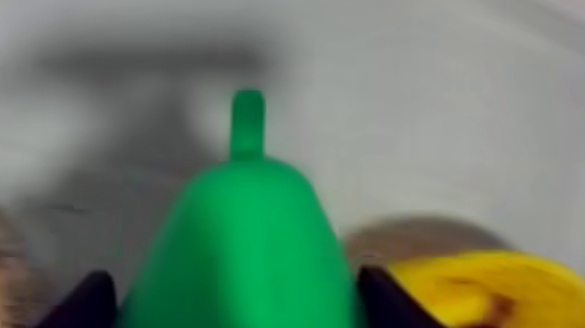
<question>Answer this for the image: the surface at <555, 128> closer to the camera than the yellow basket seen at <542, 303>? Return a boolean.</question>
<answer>false</answer>
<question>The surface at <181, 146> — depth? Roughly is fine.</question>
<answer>378 millimetres</answer>
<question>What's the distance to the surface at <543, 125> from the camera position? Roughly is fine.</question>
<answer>451 millimetres</answer>
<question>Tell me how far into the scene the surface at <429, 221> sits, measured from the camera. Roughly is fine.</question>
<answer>418 millimetres</answer>
